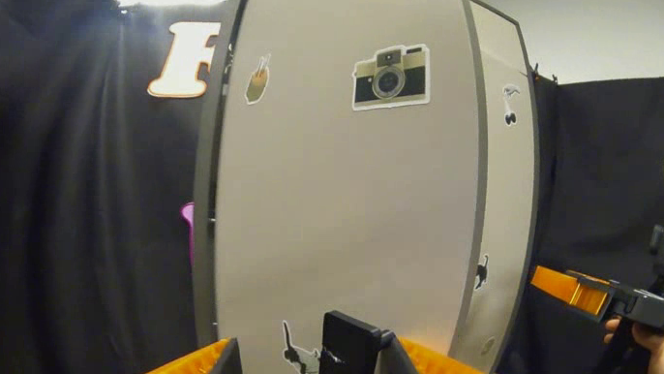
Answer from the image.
Estimate how far from the lens pixel (x=128, y=262) is. Use cm.
49.6 centimeters.

Could you estimate how far pixel (x=115, y=250) is from the camera? Use cm.
48.6 centimeters.

Less than 80 centimeters from the camera: is that where pixel (x=135, y=271) is? Write 1 for yes and 0 for no.
1

how far away is pixel (x=156, y=279) from the camera in this shot
Use cm.
51.8 centimeters.

From this vantage point, how far off is pixel (x=138, y=266)? Use cm.
50.6 centimeters.

What's the camera depth reading for pixel (x=120, y=355)? Use cm.
45.0 centimeters.

From where this photo was taken, how far away is pixel (x=109, y=108)? Use cm.
49.5 centimeters.

